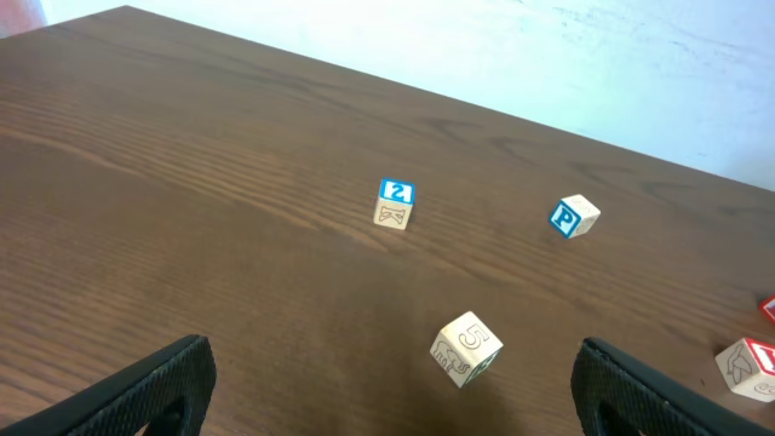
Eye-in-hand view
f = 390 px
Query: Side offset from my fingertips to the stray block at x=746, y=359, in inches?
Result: Right 10.2 in
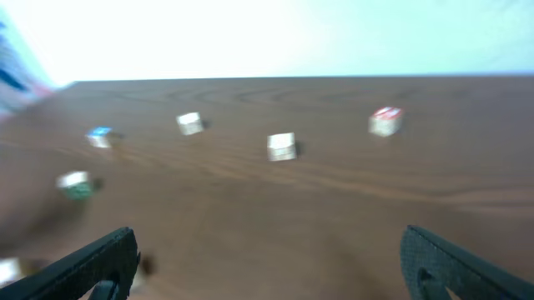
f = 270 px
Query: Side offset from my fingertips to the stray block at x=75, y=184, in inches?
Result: Left 11.4 in
